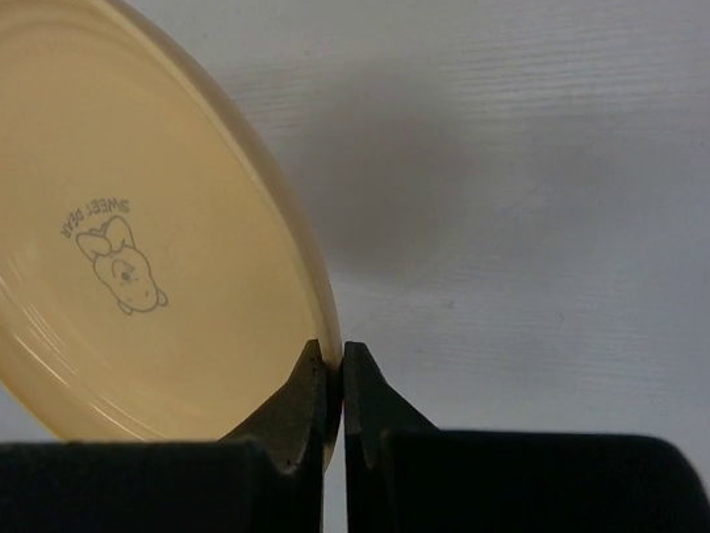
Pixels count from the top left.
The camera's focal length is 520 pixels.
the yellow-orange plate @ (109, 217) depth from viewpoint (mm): 170
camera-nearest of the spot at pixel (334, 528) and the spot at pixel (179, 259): spot at pixel (179, 259)
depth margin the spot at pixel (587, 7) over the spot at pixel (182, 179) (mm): 87
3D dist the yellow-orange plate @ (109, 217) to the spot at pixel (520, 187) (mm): 196
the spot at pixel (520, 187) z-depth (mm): 269
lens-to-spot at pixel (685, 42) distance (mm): 232
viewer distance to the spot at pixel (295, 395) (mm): 100
